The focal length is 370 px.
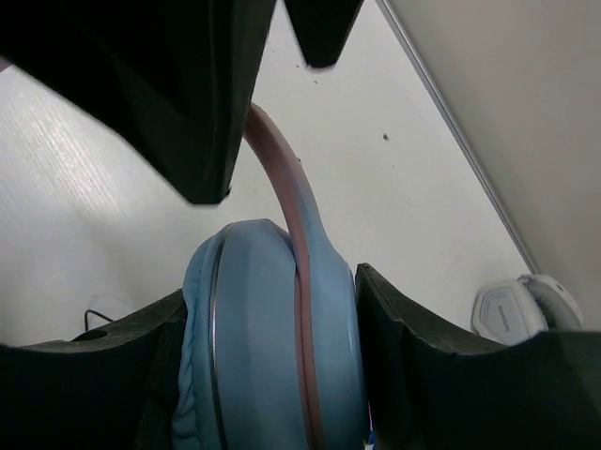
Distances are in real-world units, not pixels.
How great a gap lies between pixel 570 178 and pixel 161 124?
2.217 ft

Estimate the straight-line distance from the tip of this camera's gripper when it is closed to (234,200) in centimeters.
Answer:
30.2

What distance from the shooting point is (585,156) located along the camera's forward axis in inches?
21.64

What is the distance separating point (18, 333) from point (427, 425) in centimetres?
38.1

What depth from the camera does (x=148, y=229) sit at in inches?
15.20

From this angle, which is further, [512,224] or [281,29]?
[512,224]

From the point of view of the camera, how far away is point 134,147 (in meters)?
0.092

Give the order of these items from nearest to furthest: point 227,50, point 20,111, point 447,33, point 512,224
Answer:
point 227,50
point 20,111
point 447,33
point 512,224

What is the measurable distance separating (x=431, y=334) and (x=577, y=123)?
61.4cm

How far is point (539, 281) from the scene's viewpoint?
547mm

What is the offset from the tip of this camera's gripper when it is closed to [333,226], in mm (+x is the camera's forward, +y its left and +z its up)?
(343, -39, 14)

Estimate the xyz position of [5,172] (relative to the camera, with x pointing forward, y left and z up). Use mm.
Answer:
(339, 282, 47)

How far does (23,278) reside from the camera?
329 mm

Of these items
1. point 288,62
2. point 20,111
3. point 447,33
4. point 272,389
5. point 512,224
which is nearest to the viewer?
point 272,389

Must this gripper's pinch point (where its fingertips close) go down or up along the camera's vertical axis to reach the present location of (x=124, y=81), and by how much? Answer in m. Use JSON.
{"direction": "up", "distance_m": 0.047}

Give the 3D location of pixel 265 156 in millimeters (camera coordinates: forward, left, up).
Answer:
(104, 12, 19)

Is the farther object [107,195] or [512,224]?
[512,224]

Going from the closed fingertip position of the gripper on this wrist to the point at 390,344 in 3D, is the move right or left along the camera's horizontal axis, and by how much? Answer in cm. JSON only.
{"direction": "right", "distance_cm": 2.4}

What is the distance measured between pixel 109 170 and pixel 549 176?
0.647m

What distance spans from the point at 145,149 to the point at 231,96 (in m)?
0.034

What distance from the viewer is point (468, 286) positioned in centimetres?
58.7

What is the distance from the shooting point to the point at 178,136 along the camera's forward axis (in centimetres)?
8.2

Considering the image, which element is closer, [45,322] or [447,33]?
[45,322]

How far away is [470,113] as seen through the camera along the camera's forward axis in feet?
2.153

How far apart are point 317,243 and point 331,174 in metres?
0.413

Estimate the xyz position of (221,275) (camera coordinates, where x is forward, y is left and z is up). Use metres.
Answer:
(0.095, 0.023, -0.014)

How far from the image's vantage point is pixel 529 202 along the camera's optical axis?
65.4cm
